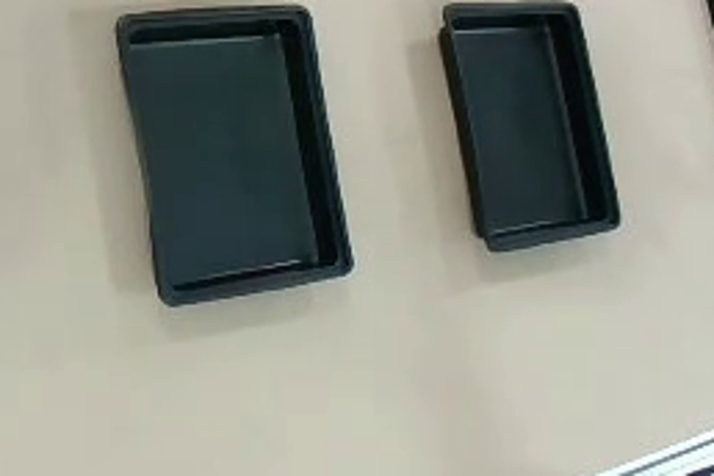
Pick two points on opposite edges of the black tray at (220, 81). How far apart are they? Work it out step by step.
Actual size: about 12.9 cm
Edges: (142, 162), (328, 132)
Apparent size = sqrt((328 - 142)^2 + (162 - 132)^2) = 188 px
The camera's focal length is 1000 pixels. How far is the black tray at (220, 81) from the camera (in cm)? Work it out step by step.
Distance = focal length * actual size / apparent size = 1000 * 12.9 / 188 = 68.6 cm
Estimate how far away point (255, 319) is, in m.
0.675
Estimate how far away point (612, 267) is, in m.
0.801
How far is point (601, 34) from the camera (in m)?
0.812
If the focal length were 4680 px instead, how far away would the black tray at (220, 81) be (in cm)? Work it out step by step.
Distance = focal length * actual size / apparent size = 4680 * 12.9 / 188 = 321.1 cm
